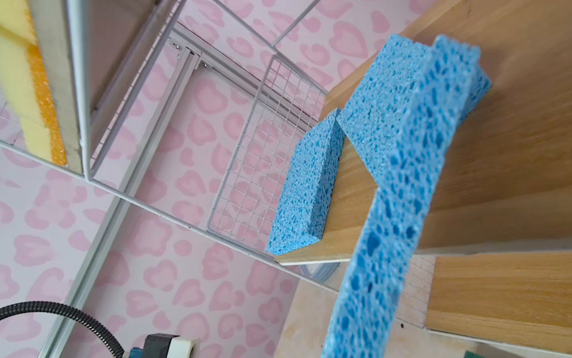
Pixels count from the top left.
<question>Is the surface at <422, 303> more distant from the camera than 300 millimeters?</question>
<answer>yes</answer>
<question>Looking at this photo, what's the depth of the surface at <371, 261>? (Unit: millimetres) Digits only.</question>
<answer>87</answer>
<question>Tell me: the surface at <533, 286> or the surface at <240, 231>, which is nearer the camera?</question>
<answer>surface at <533, 286></answer>
<question>What's the camera's distance to the surface at <549, 339>? (Unit: millimetres) Digits only.</question>
<answer>272</answer>
